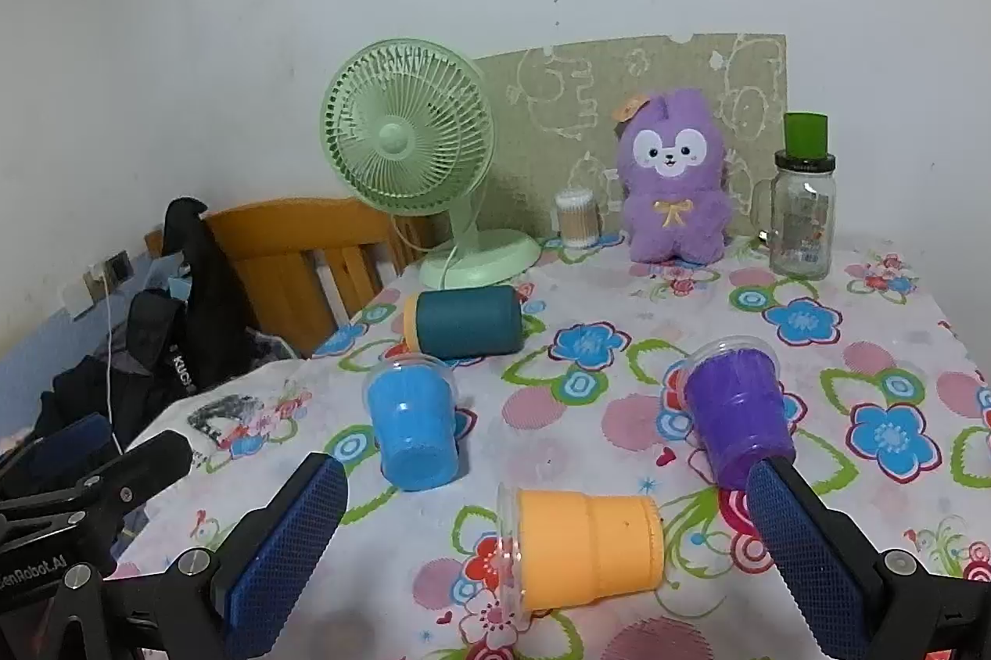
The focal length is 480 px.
Question: Would the plush toy take up less room on the table than the blue cup at pixel (408, 394)?
Answer: no

Question: On a slide of this picture viewed from its reverse side, which way from the plush toy is the blue cup at pixel (408, 394), right or left?
Answer: right

Question: On a crowded shelf, which would be harder to squeeze into a gap, the blue cup at pixel (408, 394) or the plush toy?
Answer: the plush toy

Question: In which direction, leftward or rightward from the camera, would a sideways sweep of the plush toy bring it into contact with the blue cup at pixel (408, 394)?
Answer: leftward

Question: If an editor dragged the two together until they overlapped, respecting occlusion by depth, which of the green fan or the purple cup at pixel (734, 398) would get covered?
Answer: the green fan

Question: If a vertical crop line were drawn between the purple cup at pixel (734, 398) and the orange cup at pixel (569, 550), which side, left or right, should you keep to retain the purple cup at pixel (734, 398)?
Answer: right

